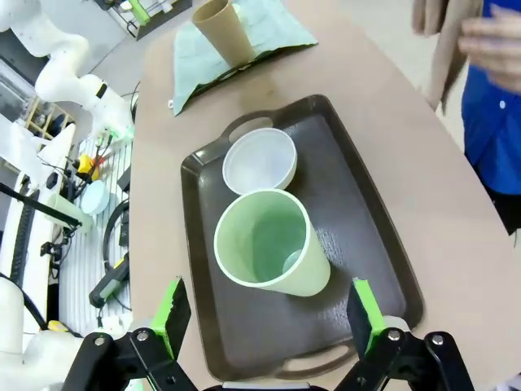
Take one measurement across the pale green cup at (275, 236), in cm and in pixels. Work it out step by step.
Actual span ≈ 8.4 cm
Edge pixels: (266, 289), (284, 191)
Span in the image = √((284 − 266)² + (289 − 191)²) = 100 px
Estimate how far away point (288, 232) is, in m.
0.335
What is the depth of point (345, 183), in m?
0.410
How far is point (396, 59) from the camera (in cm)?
159.3
